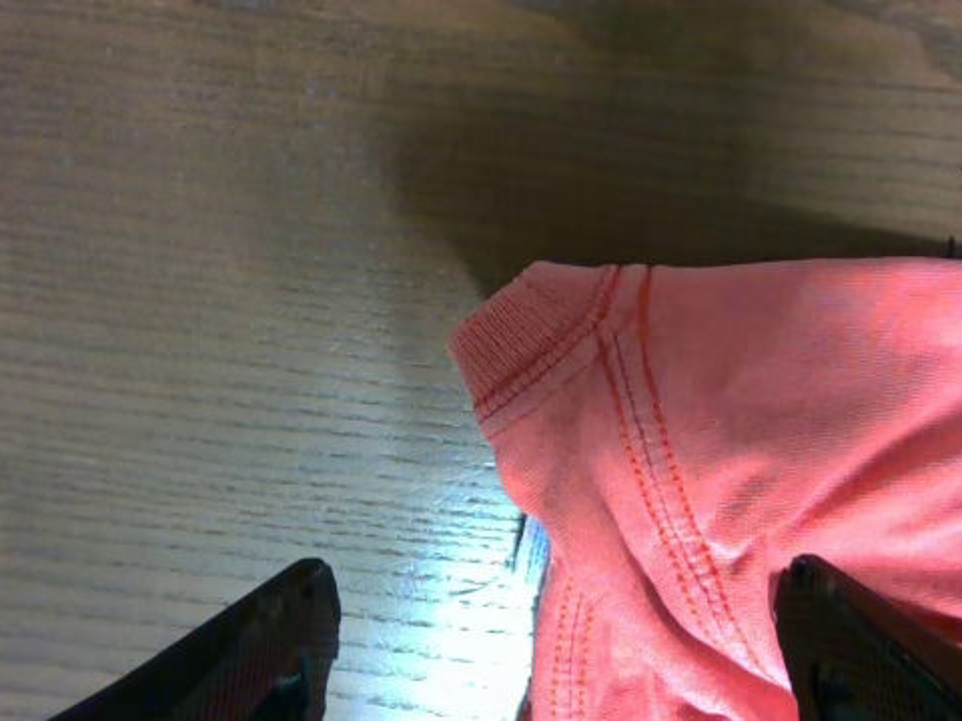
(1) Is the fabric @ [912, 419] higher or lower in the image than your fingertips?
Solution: Higher.
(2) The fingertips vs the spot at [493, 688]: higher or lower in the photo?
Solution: Higher.
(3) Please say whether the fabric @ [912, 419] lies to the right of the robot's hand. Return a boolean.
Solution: true
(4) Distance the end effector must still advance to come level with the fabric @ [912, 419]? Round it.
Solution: Roughly 2 inches.
